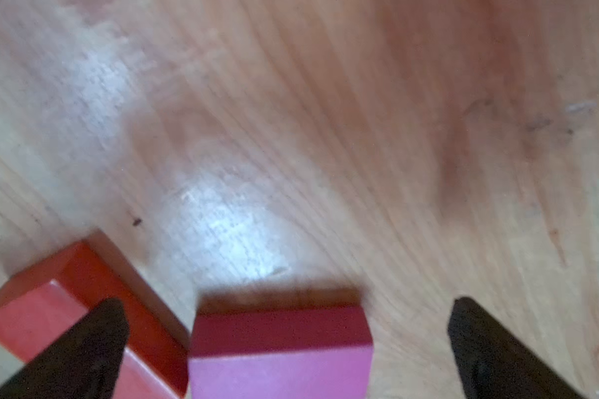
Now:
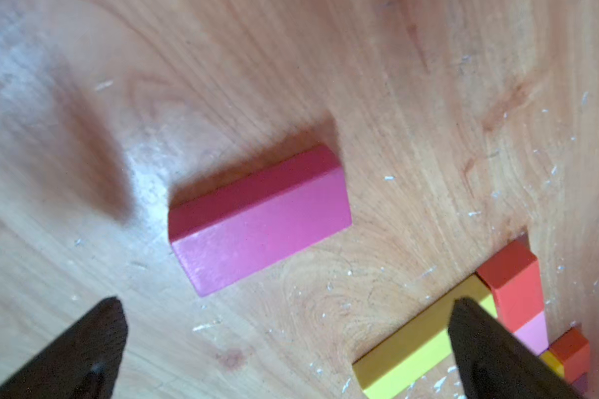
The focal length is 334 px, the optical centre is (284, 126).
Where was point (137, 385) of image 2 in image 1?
out of view
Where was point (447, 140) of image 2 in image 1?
[579, 324]
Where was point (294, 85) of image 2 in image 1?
[431, 275]
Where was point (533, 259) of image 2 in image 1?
out of view
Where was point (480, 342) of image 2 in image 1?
on the gripper
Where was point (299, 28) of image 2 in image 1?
[444, 233]
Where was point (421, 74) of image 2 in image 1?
[558, 269]
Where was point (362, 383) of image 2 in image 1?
out of view
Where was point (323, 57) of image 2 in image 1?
[462, 254]
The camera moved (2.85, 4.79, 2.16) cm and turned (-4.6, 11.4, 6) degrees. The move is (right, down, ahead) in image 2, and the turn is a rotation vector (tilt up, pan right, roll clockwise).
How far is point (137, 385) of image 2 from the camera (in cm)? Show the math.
Same point in image 1: out of view, so can't triangulate
Depth by eye ~ 14.2 cm
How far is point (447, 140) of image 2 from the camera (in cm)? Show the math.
Same point in image 1: (579, 324)
Lens distortion: small, but non-square pixels can throw off triangulation
Depth by eye ~ 14.4 cm
